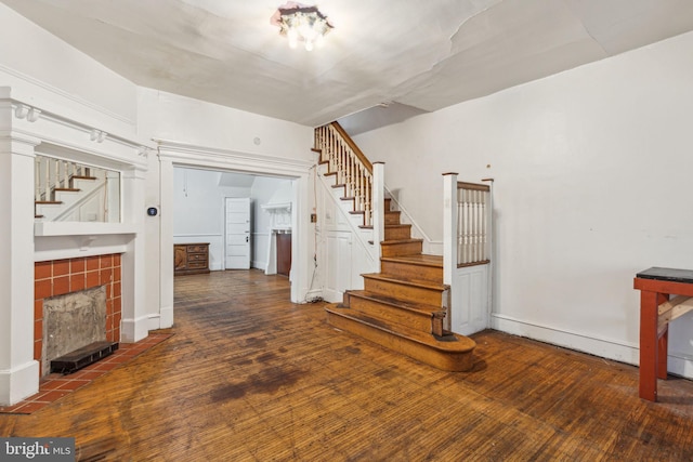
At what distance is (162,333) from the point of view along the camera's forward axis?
12.1 feet

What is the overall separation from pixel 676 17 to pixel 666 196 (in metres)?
1.34

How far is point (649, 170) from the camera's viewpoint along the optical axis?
278cm

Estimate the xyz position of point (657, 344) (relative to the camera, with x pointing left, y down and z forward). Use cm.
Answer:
(-228, 83, 237)

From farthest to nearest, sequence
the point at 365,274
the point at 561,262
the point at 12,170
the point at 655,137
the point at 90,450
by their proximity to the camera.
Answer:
1. the point at 365,274
2. the point at 561,262
3. the point at 655,137
4. the point at 12,170
5. the point at 90,450

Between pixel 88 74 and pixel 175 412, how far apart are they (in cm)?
303

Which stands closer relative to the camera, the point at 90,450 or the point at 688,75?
the point at 90,450

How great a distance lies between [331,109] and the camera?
4398 millimetres

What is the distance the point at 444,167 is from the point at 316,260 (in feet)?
7.96

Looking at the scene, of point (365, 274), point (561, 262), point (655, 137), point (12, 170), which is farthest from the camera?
point (365, 274)

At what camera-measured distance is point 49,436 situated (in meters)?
1.88

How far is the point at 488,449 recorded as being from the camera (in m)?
1.80

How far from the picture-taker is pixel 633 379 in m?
2.61

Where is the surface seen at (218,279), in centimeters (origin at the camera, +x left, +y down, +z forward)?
(296, 112, 747)

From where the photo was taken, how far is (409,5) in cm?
225

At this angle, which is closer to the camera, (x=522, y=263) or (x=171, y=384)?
(x=171, y=384)

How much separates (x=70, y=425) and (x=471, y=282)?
349cm

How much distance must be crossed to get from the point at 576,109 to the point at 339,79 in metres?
2.38

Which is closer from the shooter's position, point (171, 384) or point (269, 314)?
point (171, 384)

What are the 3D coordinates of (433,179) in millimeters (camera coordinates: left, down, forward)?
(-1197, -714, 4445)

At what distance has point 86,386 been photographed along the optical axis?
2480 millimetres

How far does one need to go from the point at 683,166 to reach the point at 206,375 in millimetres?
4267

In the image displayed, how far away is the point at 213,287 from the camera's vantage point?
21.5 feet
